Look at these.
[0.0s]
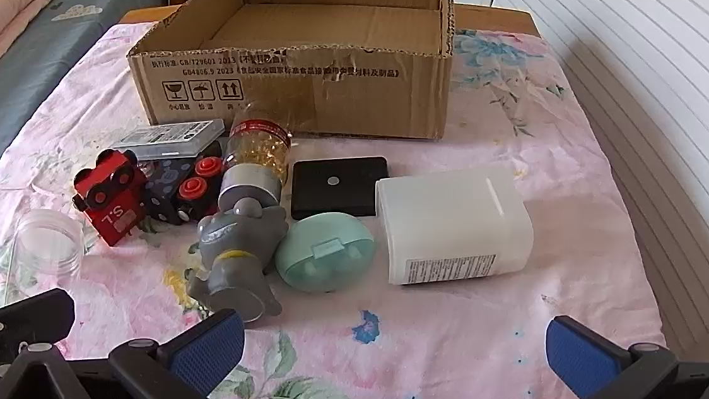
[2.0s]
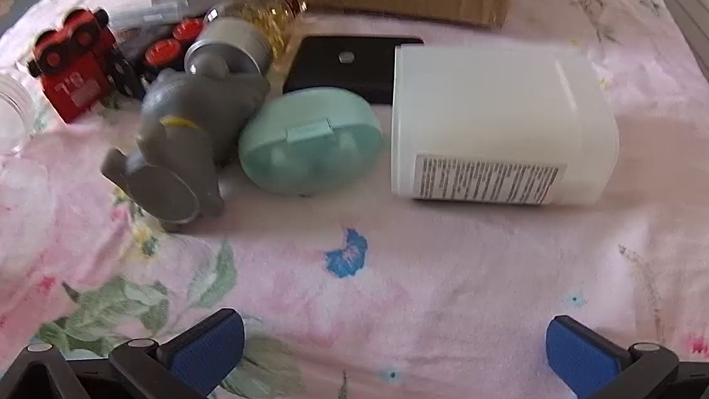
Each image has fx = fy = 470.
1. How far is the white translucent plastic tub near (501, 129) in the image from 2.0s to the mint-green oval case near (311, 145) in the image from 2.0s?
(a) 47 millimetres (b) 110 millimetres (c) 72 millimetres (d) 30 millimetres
c
